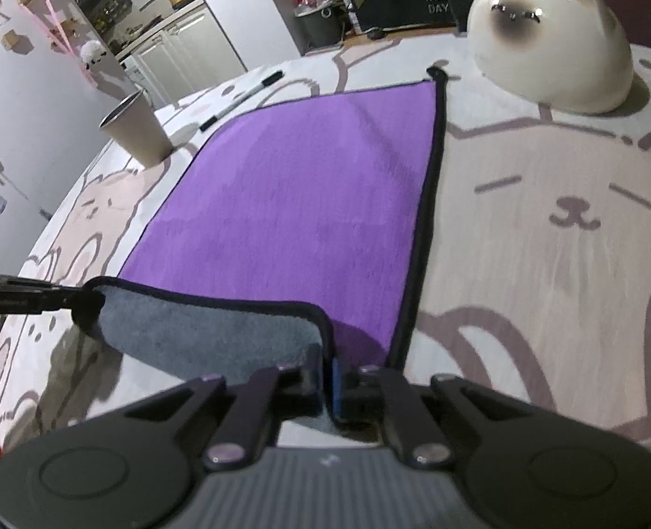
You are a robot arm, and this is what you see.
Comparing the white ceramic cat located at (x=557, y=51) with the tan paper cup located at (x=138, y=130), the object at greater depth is the tan paper cup.
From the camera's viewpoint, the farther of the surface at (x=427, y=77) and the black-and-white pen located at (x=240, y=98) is the black-and-white pen located at (x=240, y=98).
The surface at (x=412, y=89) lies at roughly 306 millimeters from the camera.
